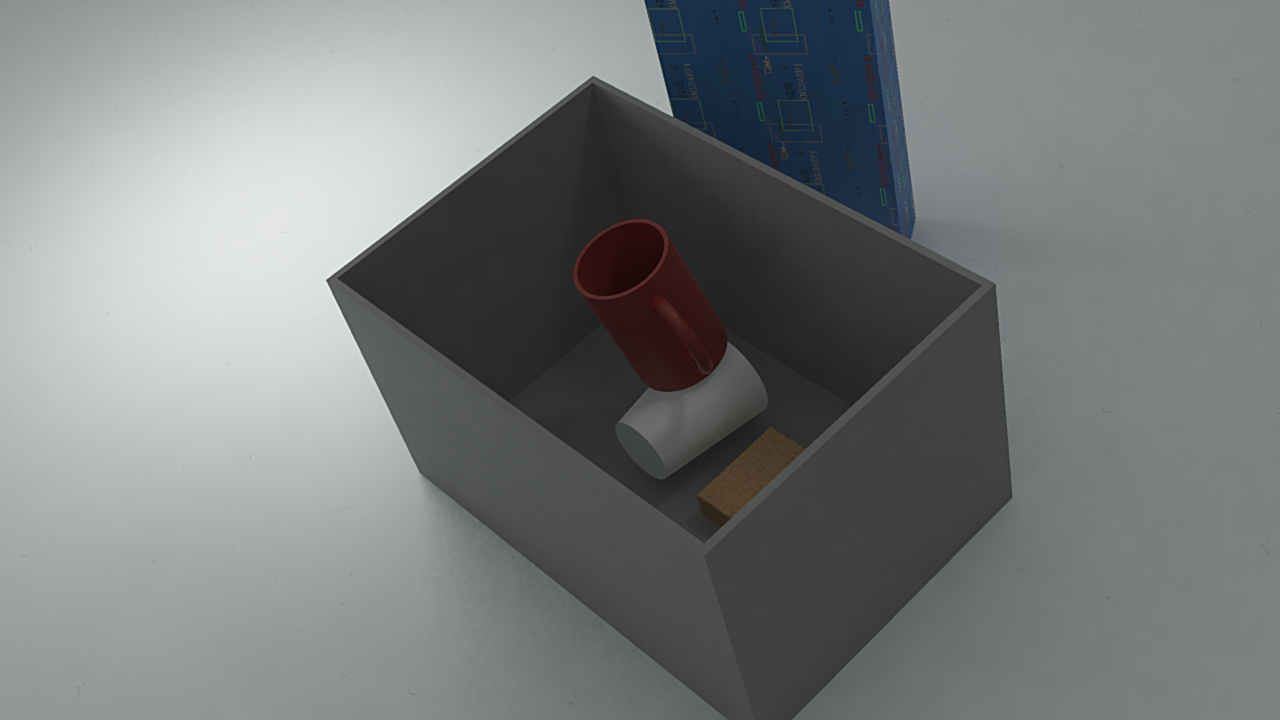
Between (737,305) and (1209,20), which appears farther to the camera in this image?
(1209,20)

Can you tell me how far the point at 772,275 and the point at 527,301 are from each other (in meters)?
0.202

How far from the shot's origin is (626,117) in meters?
1.275

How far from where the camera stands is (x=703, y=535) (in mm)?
1249

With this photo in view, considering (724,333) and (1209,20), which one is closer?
(724,333)

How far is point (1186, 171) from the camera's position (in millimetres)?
1398

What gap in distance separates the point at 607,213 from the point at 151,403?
0.438 metres

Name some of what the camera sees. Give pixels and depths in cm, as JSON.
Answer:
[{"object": "mug", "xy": [653, 311], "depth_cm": 118.5}]

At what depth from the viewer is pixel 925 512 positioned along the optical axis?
113.4 centimetres

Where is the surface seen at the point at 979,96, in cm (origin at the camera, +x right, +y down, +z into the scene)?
(30.1, -23.3, 151.2)

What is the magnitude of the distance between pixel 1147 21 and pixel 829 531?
71.4 cm

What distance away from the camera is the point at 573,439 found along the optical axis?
4.388 feet

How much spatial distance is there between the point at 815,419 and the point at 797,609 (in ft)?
0.840

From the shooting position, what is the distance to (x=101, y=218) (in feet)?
5.443

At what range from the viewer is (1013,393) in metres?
1.281

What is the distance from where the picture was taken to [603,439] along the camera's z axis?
1.331 m

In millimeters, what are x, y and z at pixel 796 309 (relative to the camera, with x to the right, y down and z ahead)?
(116, -38, 1268)

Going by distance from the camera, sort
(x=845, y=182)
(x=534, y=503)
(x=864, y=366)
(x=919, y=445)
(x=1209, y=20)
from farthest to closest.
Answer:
(x=1209, y=20), (x=845, y=182), (x=864, y=366), (x=534, y=503), (x=919, y=445)
